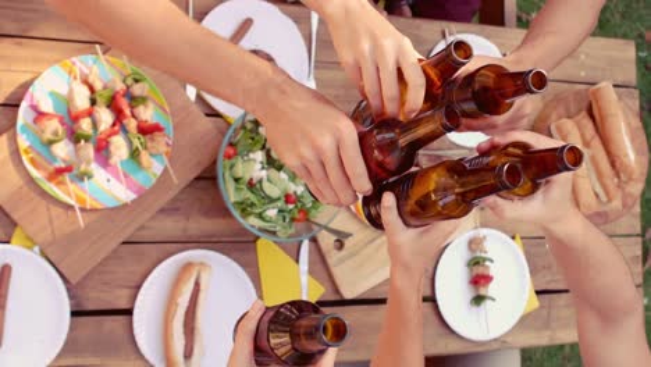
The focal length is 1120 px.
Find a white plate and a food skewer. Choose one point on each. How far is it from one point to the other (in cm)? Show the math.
White plate: at (481, 50), depth ≈ 201.1 cm
Food skewer: at (88, 131), depth ≈ 169.0 cm
Difference in the image plane ≈ 65.7 cm
Depth difference = 201.1 - 169.0 = 32.1 cm
Distance = √(difference in the image plane² + depth difference²) = √(65.7² + 32.1²) = 73.1 cm
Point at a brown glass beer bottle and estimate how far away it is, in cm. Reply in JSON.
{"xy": [441, 192], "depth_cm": 148.7}
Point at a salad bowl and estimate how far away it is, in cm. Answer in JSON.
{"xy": [266, 188], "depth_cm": 174.5}
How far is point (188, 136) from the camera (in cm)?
179.0
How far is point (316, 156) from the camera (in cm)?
136.9
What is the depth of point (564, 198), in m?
1.617
